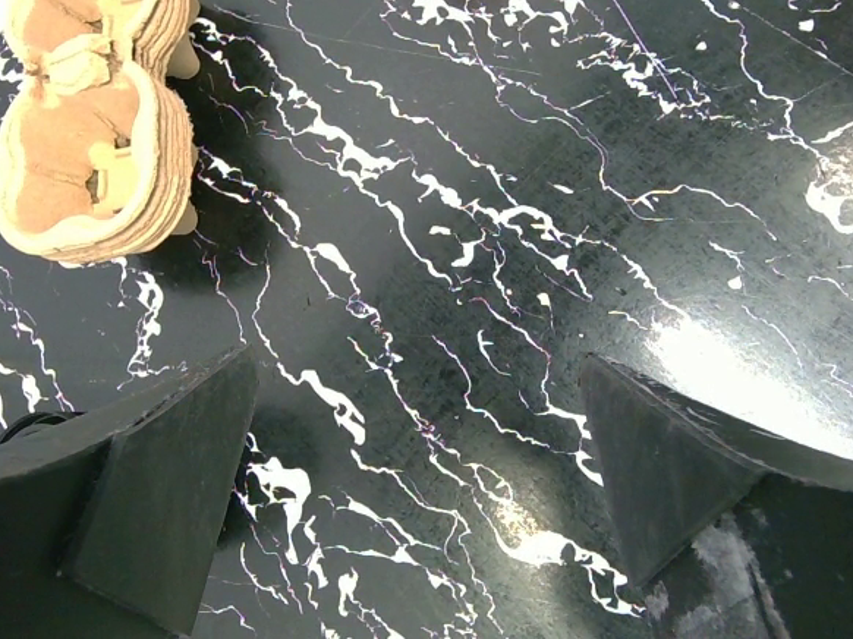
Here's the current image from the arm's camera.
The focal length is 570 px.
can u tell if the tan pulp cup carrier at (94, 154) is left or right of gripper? left
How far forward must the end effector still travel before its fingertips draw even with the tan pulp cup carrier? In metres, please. 0.210
